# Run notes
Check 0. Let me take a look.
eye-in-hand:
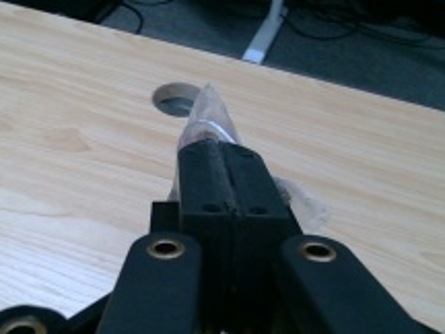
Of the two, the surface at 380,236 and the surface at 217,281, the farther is the surface at 380,236.
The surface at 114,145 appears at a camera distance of 34.8 centimeters.
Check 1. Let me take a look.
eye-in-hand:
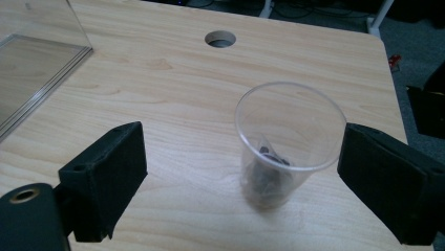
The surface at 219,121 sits 26.3 centimeters from the camera.
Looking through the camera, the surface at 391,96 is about 29.2 centimeters away.
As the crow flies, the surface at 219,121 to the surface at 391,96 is 22.7 centimeters.
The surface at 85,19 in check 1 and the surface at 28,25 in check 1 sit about 17.1 centimeters from each other.
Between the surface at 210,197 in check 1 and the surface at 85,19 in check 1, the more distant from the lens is the surface at 85,19 in check 1.
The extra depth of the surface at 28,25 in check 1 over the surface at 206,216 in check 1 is 5.3 centimeters.
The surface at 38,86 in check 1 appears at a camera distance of 27.2 centimeters.
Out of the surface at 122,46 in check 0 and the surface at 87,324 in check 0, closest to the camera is the surface at 87,324 in check 0.
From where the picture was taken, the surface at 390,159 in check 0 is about 38.4 centimeters away.
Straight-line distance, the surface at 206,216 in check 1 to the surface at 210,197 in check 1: 1.7 centimeters.
